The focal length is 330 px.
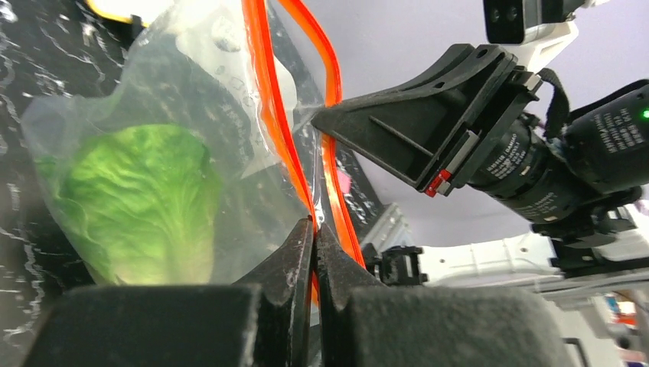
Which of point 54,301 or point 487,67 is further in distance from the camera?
point 54,301

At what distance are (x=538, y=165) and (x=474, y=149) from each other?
6.0cm

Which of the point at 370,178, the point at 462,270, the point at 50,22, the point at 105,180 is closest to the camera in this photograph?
the point at 105,180

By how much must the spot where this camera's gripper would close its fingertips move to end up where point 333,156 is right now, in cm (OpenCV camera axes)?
(1.2, -3.9, 7.4)

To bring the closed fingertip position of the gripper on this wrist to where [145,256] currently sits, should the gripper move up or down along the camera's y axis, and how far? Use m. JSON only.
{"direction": "down", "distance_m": 0.032}

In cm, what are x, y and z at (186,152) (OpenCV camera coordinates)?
(-9.2, -2.4, 22.8)

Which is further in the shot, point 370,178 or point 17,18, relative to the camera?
point 370,178

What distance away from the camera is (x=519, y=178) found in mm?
232

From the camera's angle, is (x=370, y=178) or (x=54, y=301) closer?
(x=54, y=301)

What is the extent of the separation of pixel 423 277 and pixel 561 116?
1.247 ft

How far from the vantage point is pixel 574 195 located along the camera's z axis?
0.243m

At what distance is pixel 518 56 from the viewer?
0.217 meters

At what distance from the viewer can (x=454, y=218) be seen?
0.812 meters

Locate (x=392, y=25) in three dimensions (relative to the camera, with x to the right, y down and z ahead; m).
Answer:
(0.158, -0.347, 0.707)

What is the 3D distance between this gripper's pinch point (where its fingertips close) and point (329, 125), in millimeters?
85

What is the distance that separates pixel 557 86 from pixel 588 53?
1.708ft

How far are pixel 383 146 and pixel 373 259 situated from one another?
46.8 centimetres

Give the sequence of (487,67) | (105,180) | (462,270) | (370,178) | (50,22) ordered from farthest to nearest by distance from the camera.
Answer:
1. (370,178)
2. (462,270)
3. (50,22)
4. (105,180)
5. (487,67)

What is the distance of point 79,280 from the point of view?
1.070ft

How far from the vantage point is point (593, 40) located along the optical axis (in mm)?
560

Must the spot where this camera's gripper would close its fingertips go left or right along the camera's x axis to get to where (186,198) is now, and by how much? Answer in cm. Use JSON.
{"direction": "left", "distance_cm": 9.0}

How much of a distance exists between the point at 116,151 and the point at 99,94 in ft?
0.742

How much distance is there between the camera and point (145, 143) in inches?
9.17

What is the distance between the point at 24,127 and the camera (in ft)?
1.052

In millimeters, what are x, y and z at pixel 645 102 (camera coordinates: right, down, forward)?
(192, -50, 192)

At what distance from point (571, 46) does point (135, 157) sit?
70.9cm

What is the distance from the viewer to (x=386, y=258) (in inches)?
22.64
